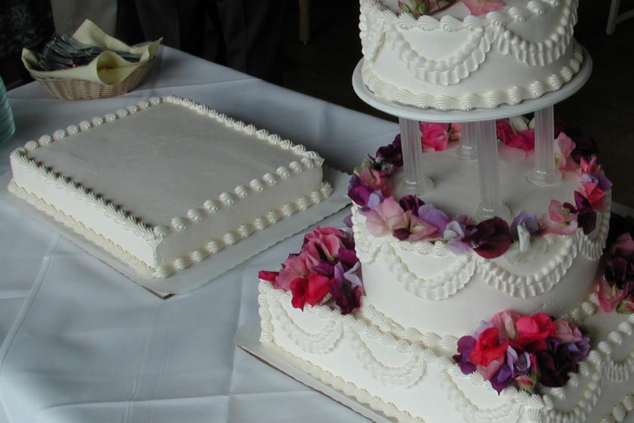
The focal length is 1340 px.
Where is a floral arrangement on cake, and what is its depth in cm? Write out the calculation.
Location: (461, 225)
Edges: (352, 199), (610, 186)
Size in pixels = √((610 − 352)² + (199 − 186)²) = 258 px
True size ≈ 25.0 cm
Depth = focal length × true size ÷ size in pixels = 1340 × 25.0 ÷ 258 = 129.8 cm
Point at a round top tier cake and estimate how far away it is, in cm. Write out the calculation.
Location: (469, 29)
Edges: (361, 36), (576, 19)
Size in pixels = √((576 − 361)² + (36 − 19)²) = 216 px
True size ≈ 20.4 cm
Depth = focal length × true size ÷ size in pixels = 1340 × 20.4 ÷ 216 = 126.6 cm
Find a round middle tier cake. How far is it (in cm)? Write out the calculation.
Location: (466, 273)
Edges: (362, 267), (606, 229)
Size in pixels = √((606 − 362)² + (267 − 229)²) = 247 px
True size ≈ 24.1 cm
Depth = focal length × true size ÷ size in pixels = 1340 × 24.1 ÷ 247 = 130.7 cm
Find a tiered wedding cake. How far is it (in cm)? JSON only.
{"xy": [483, 248], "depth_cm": 125.3}
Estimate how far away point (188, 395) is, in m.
1.39
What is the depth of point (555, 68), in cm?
130.0
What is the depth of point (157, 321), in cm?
150.4
